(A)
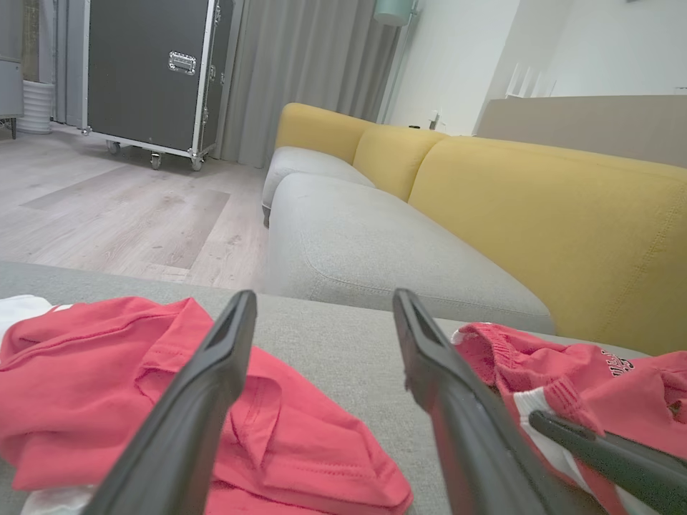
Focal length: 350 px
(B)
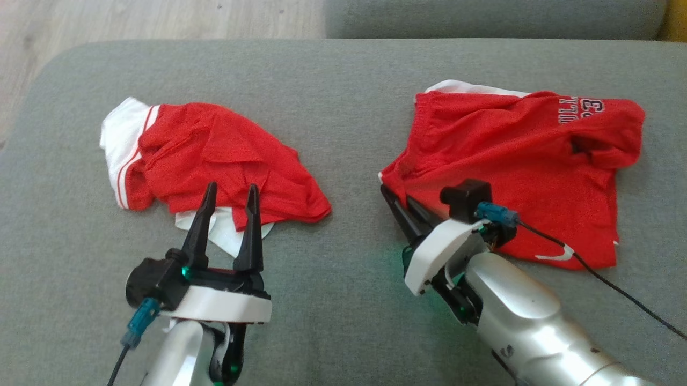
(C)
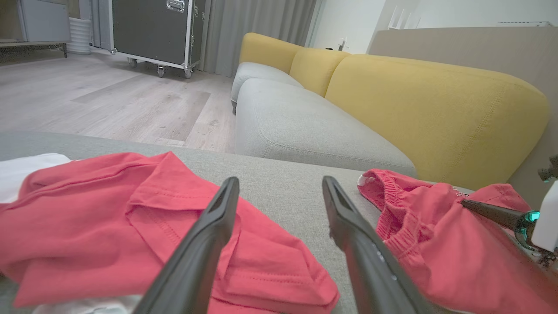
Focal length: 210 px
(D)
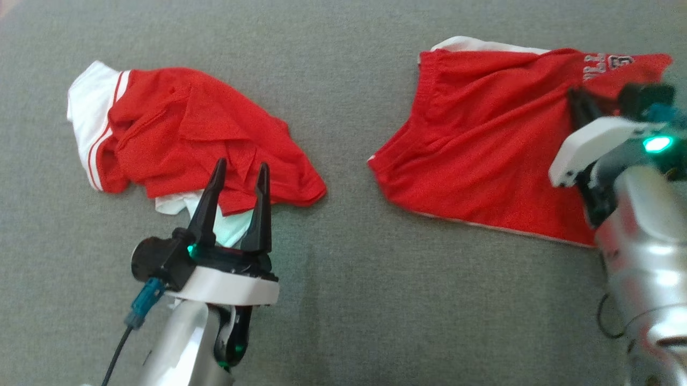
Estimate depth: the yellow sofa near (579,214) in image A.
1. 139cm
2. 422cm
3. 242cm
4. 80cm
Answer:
4
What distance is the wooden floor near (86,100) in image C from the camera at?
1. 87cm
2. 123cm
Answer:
2
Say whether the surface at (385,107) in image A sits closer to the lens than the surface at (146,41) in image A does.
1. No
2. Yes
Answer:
1
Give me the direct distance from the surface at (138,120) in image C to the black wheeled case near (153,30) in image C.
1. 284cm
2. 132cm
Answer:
2
